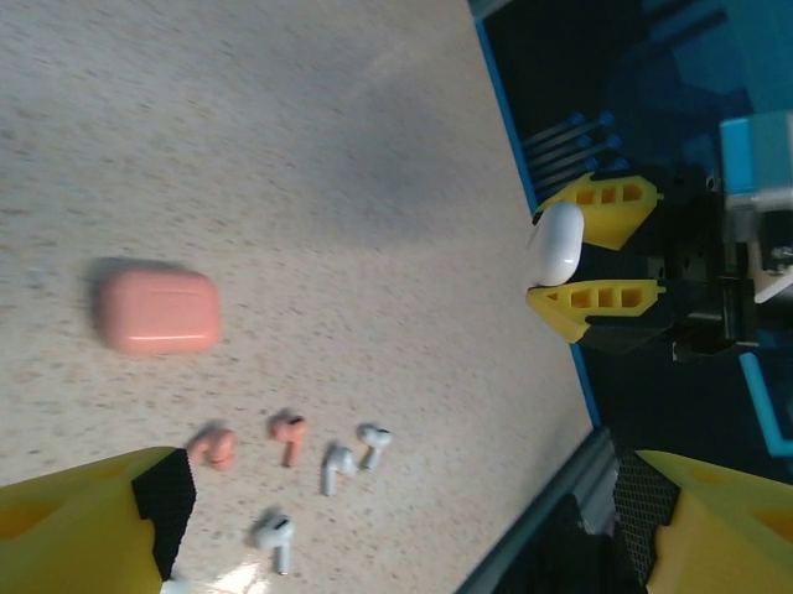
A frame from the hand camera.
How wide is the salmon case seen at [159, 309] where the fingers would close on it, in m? 0.058 m
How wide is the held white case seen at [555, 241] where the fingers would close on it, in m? 0.028 m
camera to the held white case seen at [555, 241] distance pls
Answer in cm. 24.5 cm
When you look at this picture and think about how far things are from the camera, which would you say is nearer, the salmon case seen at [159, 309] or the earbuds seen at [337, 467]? the salmon case
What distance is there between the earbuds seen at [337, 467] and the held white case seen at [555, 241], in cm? 19.7 cm
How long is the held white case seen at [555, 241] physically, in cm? 4.3 cm
